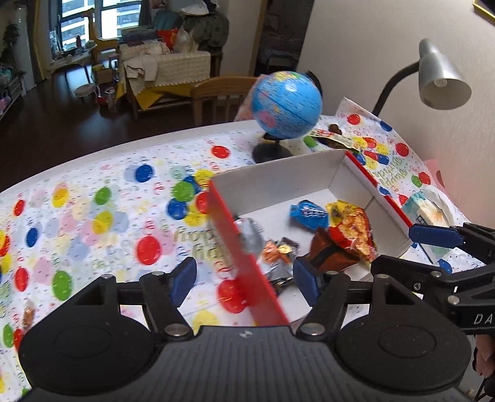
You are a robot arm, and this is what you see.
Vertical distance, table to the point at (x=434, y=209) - 73 mm
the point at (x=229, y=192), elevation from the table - 68 mm
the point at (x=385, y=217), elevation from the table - 68 mm
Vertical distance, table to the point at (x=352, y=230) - 69 mm
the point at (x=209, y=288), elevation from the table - 0 mm
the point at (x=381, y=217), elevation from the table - 60 mm
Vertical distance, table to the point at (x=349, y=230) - 67 mm
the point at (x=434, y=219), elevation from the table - 69 mm
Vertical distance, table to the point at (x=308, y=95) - 180 mm
